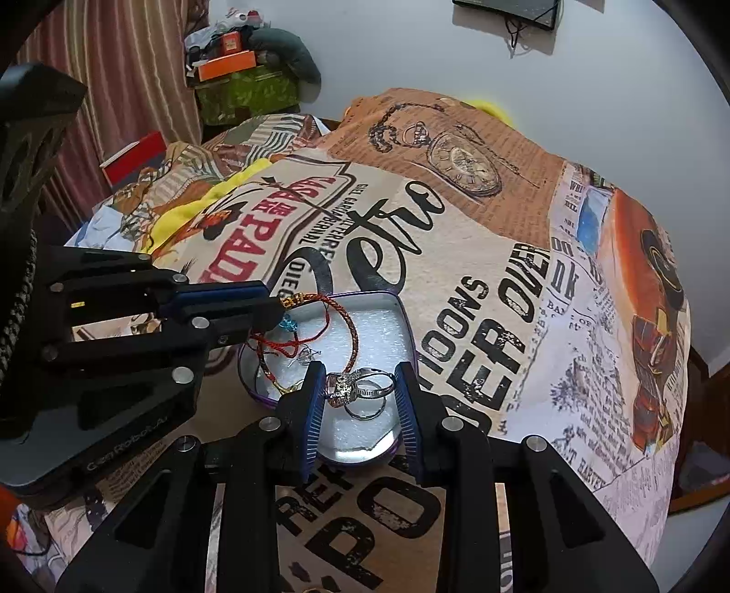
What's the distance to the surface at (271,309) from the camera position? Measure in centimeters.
13.2cm
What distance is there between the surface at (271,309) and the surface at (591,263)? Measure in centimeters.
36.4cm
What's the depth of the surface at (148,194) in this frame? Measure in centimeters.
58.2cm
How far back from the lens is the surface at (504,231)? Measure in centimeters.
29.4cm
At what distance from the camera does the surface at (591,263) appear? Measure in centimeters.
25.9cm
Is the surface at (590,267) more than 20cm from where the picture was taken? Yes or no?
yes
